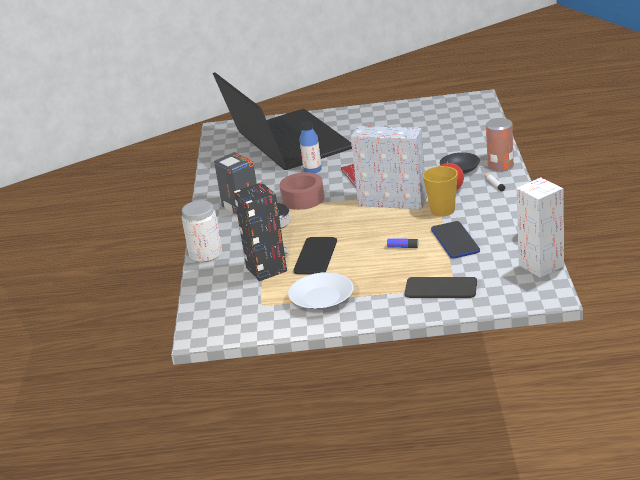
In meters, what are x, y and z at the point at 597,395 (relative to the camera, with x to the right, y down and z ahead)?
(0.814, 0.456, 3.495)

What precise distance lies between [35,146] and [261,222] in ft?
9.229

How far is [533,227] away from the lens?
8.271ft

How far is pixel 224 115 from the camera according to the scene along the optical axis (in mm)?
5577

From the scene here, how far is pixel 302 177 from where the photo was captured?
9.887 feet

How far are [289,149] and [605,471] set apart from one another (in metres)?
1.218

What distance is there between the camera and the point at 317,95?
5657 millimetres

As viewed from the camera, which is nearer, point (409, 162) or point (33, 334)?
point (409, 162)

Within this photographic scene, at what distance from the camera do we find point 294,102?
221.09 inches

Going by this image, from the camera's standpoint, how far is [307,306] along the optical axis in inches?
100.29

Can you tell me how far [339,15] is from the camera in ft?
18.728

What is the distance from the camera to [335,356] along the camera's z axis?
381.2 cm

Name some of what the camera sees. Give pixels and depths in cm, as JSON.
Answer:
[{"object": "bottle", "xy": [310, 148], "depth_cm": 308.3}]

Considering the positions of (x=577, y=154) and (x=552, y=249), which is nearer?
(x=552, y=249)

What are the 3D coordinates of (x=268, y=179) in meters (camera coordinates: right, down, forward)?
(-0.135, -0.158, 3.120)

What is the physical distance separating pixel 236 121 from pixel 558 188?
3.760ft

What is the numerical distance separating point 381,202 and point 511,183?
330 mm

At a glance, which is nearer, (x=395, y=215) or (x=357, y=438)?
(x=395, y=215)
